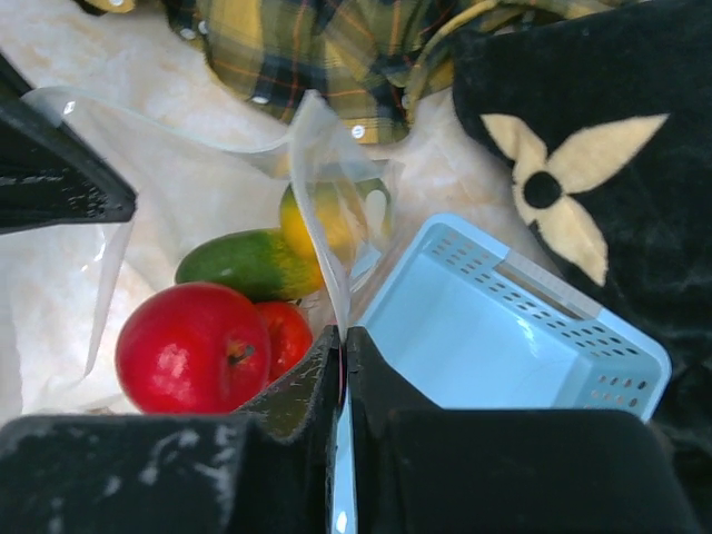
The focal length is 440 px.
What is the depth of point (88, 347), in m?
0.377
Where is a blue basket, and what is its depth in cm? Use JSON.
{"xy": [481, 328], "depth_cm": 39.4}
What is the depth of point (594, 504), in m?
0.030
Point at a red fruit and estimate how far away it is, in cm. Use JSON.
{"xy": [194, 344], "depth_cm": 21.0}
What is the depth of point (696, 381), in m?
0.305
